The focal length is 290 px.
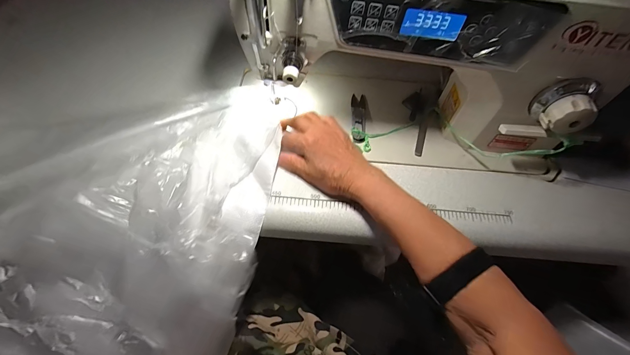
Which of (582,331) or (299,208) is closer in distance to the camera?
(299,208)

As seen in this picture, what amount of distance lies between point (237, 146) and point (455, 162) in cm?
30.1

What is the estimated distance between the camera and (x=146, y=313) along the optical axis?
32.6 cm

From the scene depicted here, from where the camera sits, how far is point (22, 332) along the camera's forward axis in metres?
0.27

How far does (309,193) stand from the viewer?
1.225ft

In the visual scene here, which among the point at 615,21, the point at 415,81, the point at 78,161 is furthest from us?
the point at 415,81

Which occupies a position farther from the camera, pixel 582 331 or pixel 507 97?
pixel 582 331

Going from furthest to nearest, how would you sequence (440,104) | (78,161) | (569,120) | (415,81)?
1. (415,81)
2. (440,104)
3. (78,161)
4. (569,120)

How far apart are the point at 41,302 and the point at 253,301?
275mm

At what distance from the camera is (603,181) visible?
38.7 cm

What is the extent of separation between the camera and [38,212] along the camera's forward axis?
31.2 cm

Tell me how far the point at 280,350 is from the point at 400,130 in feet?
1.19

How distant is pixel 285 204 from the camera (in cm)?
36.3

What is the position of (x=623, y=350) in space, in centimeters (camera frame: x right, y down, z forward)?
(42.5, 23.8, 40.2)

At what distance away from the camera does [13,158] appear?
372mm

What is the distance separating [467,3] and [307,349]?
451mm

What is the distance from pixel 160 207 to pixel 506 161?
0.45m

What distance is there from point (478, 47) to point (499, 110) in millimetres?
106

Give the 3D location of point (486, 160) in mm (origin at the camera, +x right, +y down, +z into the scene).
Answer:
(240, -23, 407)

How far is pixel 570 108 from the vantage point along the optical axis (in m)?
0.31

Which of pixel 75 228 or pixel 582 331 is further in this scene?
pixel 582 331

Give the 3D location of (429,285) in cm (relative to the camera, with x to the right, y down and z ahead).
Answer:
(11.4, 10.7, 29.1)

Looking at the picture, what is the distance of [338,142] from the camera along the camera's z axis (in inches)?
14.39
